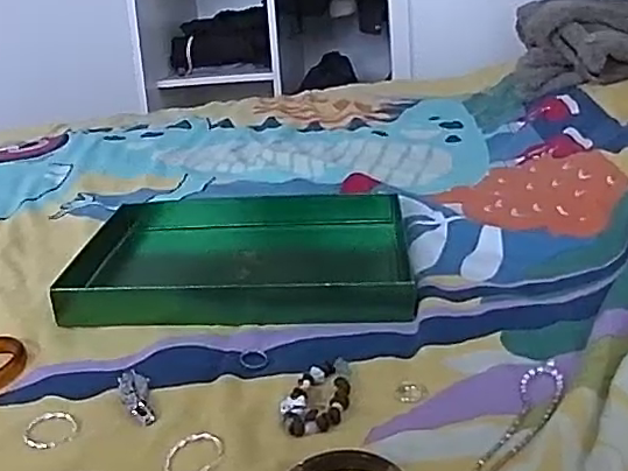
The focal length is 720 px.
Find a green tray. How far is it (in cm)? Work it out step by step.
Location: (198, 260)
Edge pixels: (71, 264), (407, 256)
Apparent span = sqrt((407 - 71)**2 + (264 - 256)**2) = 336 px
True span ~ 31.7 cm
Depth = focal length * true span / apparent span = 720 * 31.7 / 336 = 67.9 cm
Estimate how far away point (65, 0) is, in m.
2.422
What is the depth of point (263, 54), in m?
1.978
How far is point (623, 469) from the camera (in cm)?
35.0
